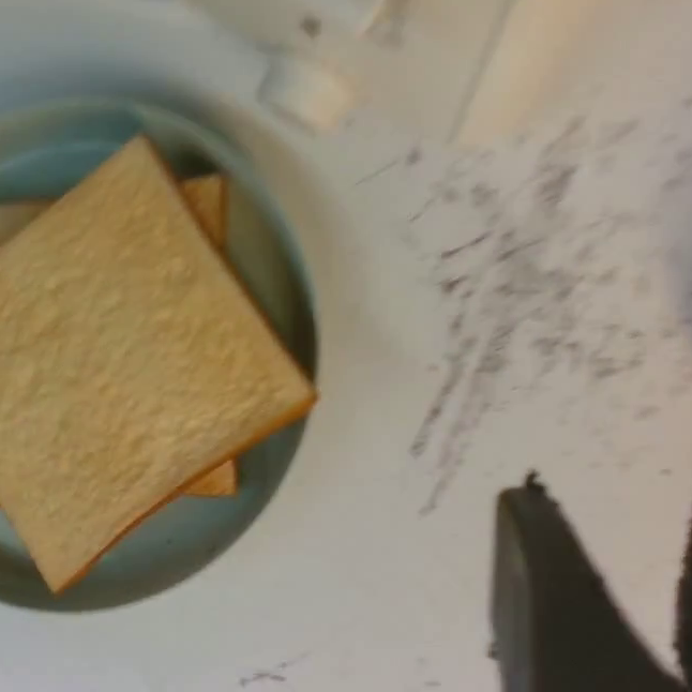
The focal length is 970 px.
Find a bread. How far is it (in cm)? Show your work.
Pixel: (111, 374)
Edge pixels: (10, 241), (185, 484)
Apparent size = √((185 − 10)² + (484 − 241)²) = 299 px
Real size ≈ 10.5 cm
Distance = focal length × real size / apparent size = 970 × 10.5 / 299 = 34.1 cm
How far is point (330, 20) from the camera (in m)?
0.22
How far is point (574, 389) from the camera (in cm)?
35.4
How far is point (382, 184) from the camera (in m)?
0.36
